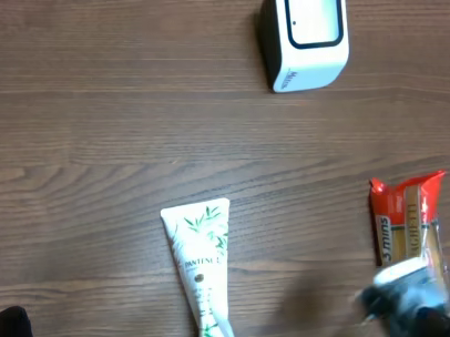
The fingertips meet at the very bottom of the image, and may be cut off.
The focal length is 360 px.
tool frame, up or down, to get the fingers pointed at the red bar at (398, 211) Down
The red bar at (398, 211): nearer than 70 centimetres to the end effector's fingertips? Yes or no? Yes
